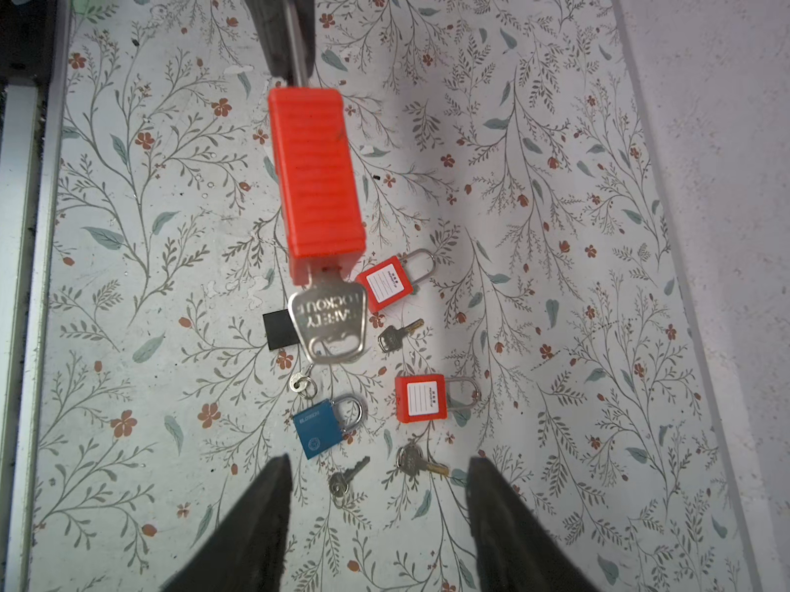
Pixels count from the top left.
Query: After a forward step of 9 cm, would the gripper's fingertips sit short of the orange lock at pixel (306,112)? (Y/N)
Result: N
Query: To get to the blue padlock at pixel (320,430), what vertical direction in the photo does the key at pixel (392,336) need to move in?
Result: down
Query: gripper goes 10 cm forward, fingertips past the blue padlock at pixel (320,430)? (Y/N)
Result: N
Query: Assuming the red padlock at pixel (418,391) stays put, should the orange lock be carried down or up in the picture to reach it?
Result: down
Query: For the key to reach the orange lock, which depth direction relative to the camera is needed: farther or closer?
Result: closer
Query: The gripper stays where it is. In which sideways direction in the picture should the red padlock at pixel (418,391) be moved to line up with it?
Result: left
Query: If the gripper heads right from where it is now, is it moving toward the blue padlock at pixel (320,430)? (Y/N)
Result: N
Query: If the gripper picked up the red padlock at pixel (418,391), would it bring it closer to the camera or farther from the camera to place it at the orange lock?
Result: closer
